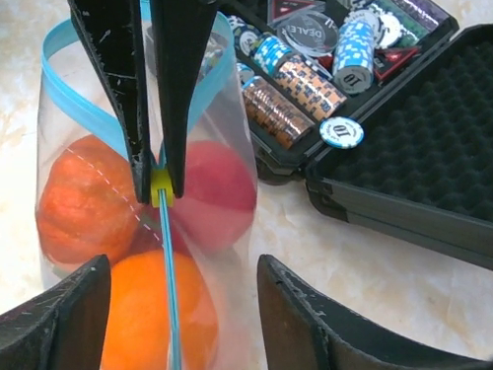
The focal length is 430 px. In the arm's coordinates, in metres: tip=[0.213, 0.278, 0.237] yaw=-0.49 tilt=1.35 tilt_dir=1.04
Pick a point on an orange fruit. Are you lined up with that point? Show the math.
Orange fruit: at (135, 349)
Where the gripper would land if lowered straight down: (174, 286)
Error right in the picture: about -0.012 m
Error up in the picture: about -0.020 m
Picture right, in the arm's axes = (cos(yaw), sin(yaw)) = (cos(-0.49), sin(-0.49)) = (0.882, -0.471)
Picture up, in the arm's axes = (-sin(yaw), cos(yaw)) = (0.471, 0.882)
Move = error right * picture right + error up * picture up = -0.012 * (0.882, -0.471) + (-0.020) * (0.471, 0.882) = (-0.020, -0.012) m
Goal = tip + move = (0.213, 0.278) + (-0.020, -0.012) = (0.193, 0.266) m
Distance to move = sqrt((-0.020)^2 + (-0.012)^2) = 0.023 m
Lined up (within 0.02 m)? 0.023 >= 0.02, so no
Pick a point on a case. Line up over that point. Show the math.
Case: at (475, 177)
Where the gripper would land if lowered straight down: (174, 286)
Error right in the picture: about 0.250 m
Error up in the picture: about 0.126 m
Picture right, in the arm's axes = (cos(yaw), sin(yaw)) = (cos(-0.49), sin(-0.49)) = (0.882, -0.471)
Picture up, in the arm's axes = (-sin(yaw), cos(yaw)) = (0.471, 0.882)
Move = error right * picture right + error up * picture up = 0.250 * (0.882, -0.471) + 0.126 * (0.471, 0.882) = (0.280, -0.007) m
Goal = tip + move = (0.213, 0.278) + (0.280, -0.007) = (0.493, 0.271) m
Distance to move = sqrt(0.280^2 + (-0.007)^2) = 0.280 m
Lined up before moving (within 0.02 m)? 0.280 >= 0.02, so no
